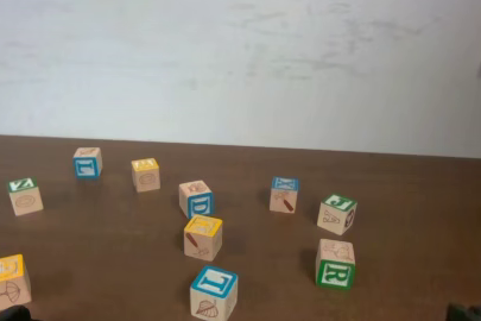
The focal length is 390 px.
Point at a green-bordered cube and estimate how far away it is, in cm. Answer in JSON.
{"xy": [336, 262], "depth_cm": 34.4}
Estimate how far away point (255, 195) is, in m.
0.495
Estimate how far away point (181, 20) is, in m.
0.541
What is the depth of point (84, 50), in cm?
57.0
